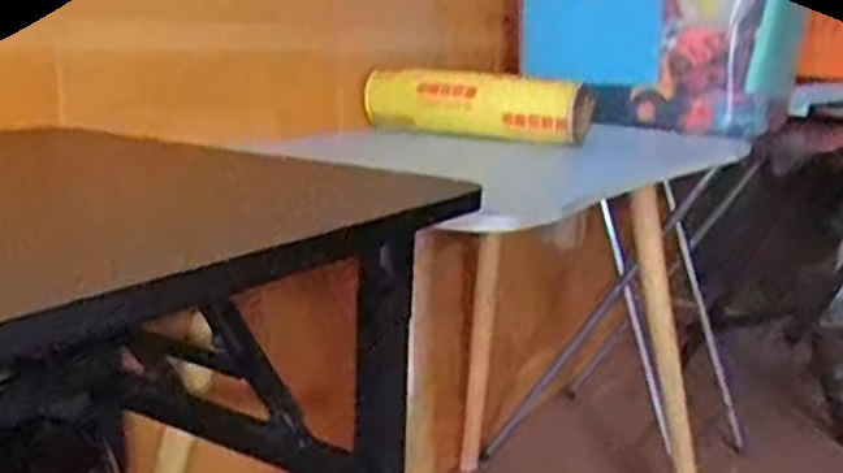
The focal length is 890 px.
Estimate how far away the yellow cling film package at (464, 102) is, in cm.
123.7
